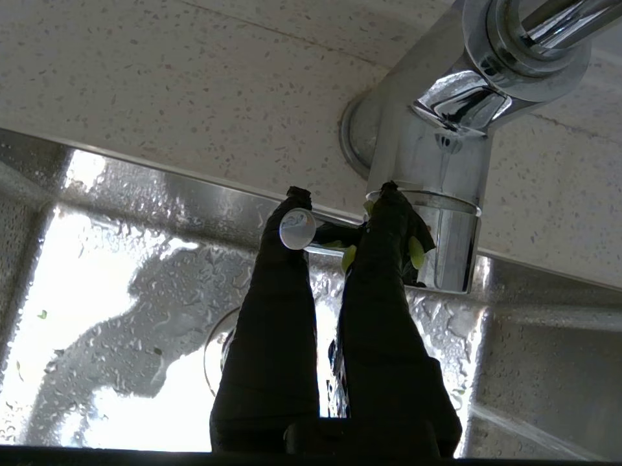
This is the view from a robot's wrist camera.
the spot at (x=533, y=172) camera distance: 235 mm
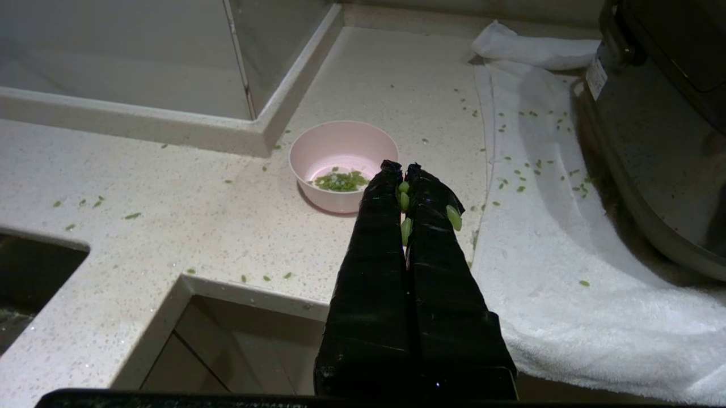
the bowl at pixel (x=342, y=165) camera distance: 441 mm
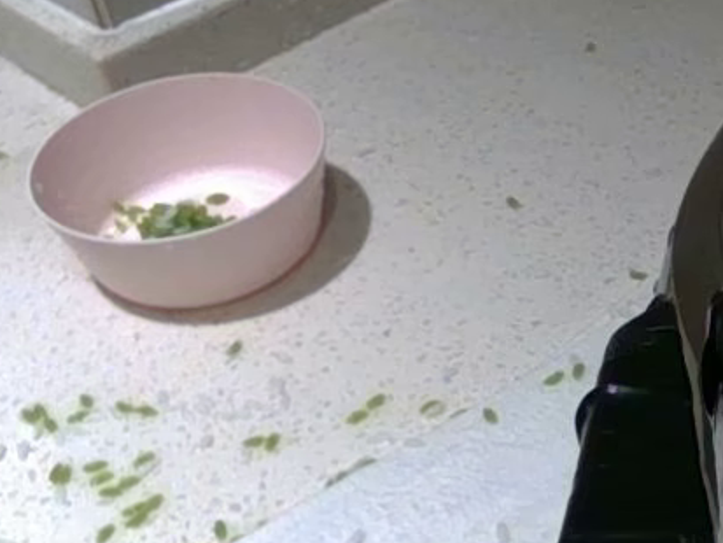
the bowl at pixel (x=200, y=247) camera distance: 452 mm
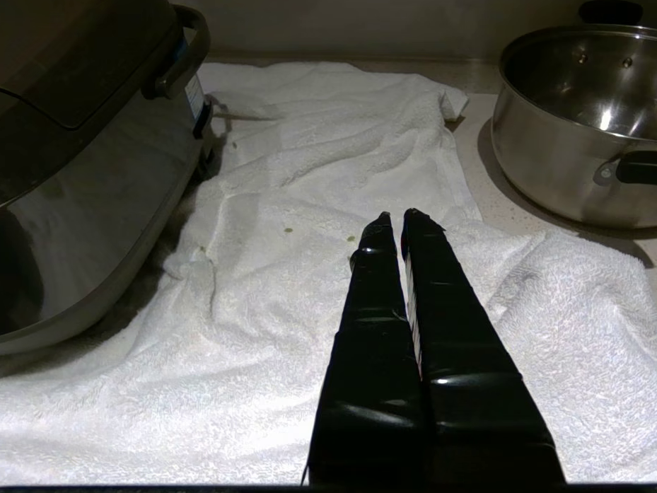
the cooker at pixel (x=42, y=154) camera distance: 278 mm
